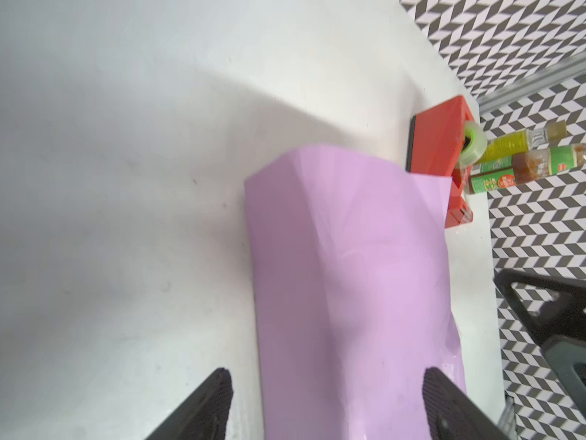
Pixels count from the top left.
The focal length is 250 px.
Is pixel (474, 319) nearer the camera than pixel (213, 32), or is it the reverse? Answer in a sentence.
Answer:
Pixel (213, 32) is closer.
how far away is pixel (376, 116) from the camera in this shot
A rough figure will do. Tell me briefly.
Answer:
About 12 in from the camera.
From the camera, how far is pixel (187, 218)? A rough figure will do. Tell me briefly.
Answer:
Depth: 6 in.
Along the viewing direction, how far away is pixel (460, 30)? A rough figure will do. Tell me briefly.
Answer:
Roughly 18 in.
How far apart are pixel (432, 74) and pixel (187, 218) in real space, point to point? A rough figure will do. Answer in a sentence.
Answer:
I'd say 21 in.
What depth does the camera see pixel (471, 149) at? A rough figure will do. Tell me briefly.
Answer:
Roughly 11 in from the viewpoint.
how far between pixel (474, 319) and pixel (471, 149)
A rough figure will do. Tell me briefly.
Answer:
Close to 14 in.
